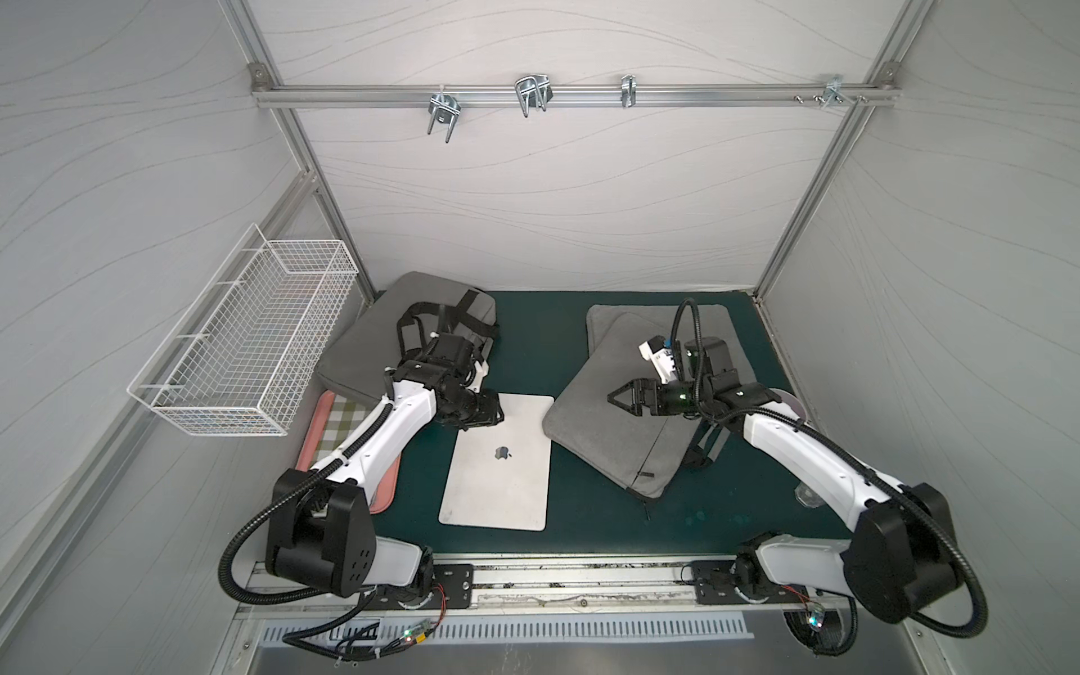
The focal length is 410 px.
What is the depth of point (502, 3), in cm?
72.4
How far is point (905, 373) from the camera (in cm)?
77.7
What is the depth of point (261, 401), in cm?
55.0
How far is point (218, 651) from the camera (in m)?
0.696
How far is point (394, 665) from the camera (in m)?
0.686
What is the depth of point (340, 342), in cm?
104.8
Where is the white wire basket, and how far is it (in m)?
(243, 358), 0.697 m
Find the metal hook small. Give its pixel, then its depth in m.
(628, 95), 0.797 m
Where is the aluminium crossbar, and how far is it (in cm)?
(264, 94), 77.9 cm
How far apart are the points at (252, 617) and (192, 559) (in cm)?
17.2
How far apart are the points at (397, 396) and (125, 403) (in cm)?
35.6
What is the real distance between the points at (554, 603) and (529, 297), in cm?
70.6
